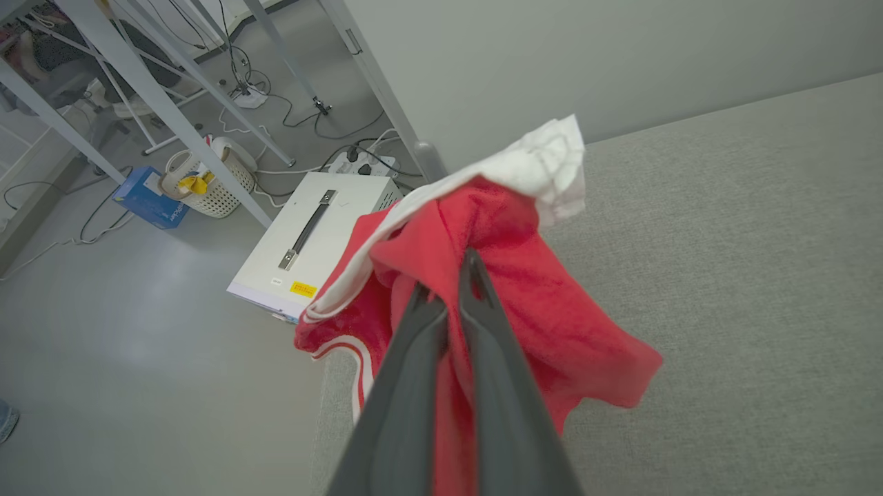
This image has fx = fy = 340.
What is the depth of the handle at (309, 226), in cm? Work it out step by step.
Actual size ≈ 11.1 cm
Edge pixels: (294, 252), (324, 203)
Apparent size = √((324 − 294)² + (252 − 203)²) = 57 px
Depth = focal length × actual size / apparent size = 340 × 11.1 / 57 = 66.2 cm
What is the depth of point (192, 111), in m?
1.583
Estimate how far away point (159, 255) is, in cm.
108.4
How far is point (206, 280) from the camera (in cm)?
94.8
